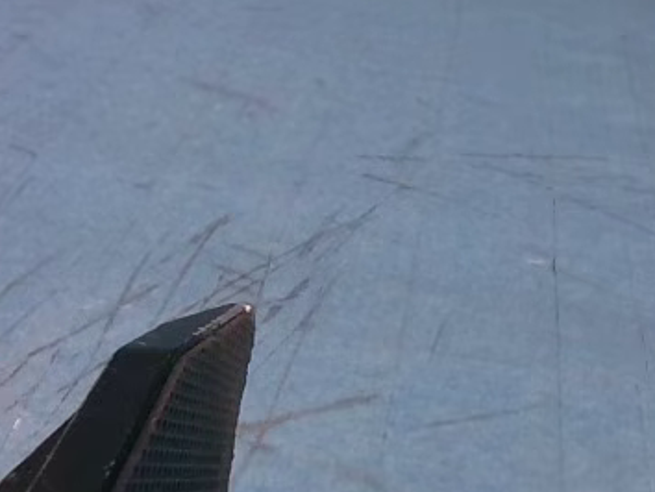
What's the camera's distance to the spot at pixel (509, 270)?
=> The spot at pixel (509, 270) sits about 19.3 centimetres away.
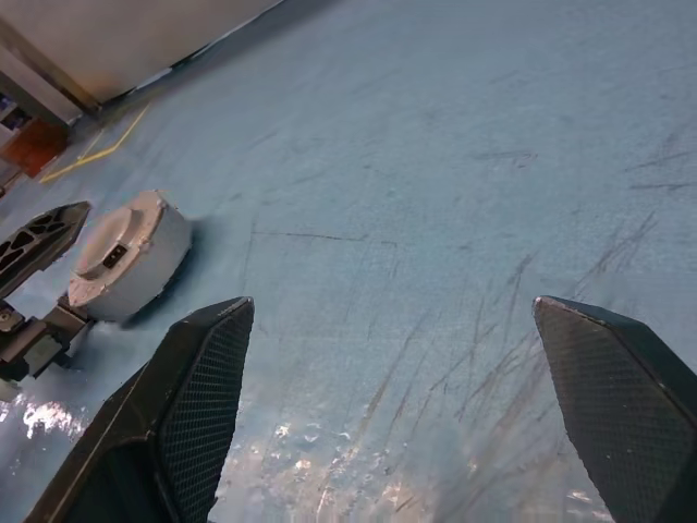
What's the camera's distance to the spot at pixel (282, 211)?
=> The spot at pixel (282, 211) sits about 26.5 centimetres away.
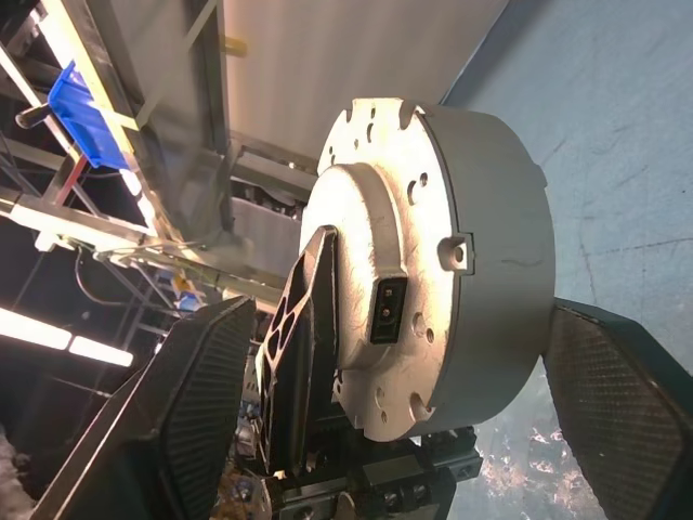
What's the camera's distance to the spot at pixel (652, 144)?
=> The spot at pixel (652, 144) sits about 23.0 centimetres away.
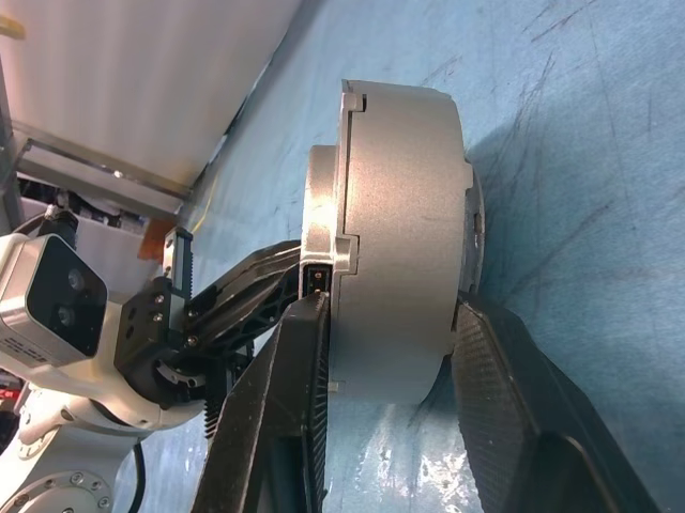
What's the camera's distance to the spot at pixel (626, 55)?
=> The spot at pixel (626, 55) sits about 11.6 centimetres away.
